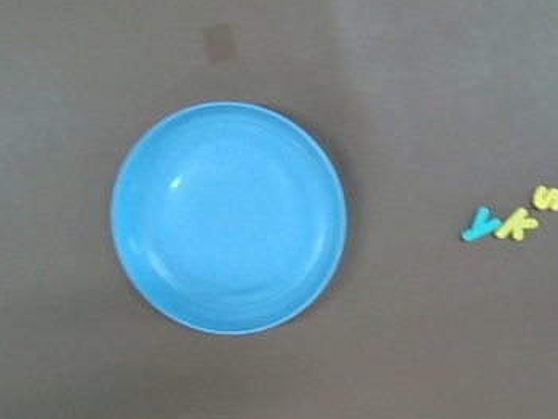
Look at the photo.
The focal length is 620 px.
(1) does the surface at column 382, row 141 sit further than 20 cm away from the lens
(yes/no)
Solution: yes
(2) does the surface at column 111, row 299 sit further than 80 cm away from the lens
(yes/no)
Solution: no
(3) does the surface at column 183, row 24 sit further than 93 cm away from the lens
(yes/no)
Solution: no
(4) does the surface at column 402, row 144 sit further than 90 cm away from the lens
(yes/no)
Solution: no
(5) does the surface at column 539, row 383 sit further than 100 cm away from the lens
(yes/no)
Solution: no
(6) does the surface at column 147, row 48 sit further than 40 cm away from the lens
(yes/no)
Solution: yes
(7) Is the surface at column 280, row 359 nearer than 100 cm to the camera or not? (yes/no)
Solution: yes
